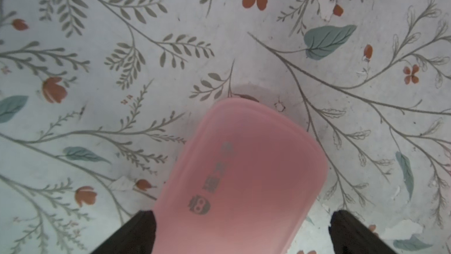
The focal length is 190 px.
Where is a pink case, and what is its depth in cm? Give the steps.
Position in the image: (243, 186)
Opposite edges: (169, 177), (290, 242)
Size in the image = sqrt((290 - 169)**2 + (242 - 177)**2) = 137 px
True size ~ 8.3 cm
Distance from the camera = focal length * true size / size in the image = 190 * 8.3 / 137 = 11.5 cm
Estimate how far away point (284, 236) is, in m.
0.121
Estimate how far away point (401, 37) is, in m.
0.115
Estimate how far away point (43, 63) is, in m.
0.098
